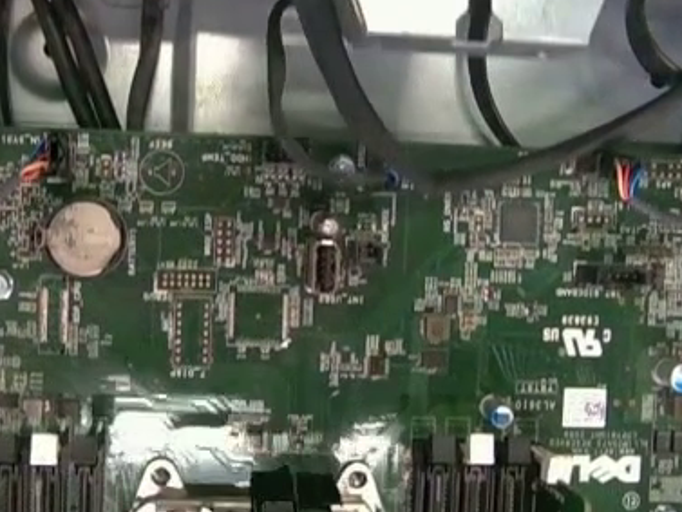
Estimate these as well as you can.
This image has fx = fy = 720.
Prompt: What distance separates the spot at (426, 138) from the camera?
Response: 222 mm.

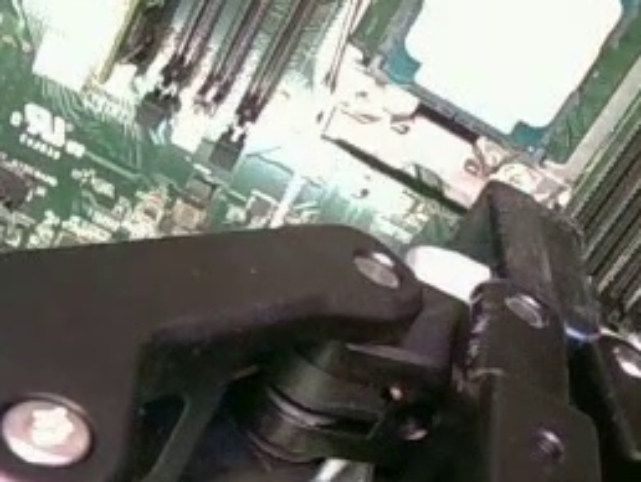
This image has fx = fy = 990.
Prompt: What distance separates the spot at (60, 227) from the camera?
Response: 294 mm.

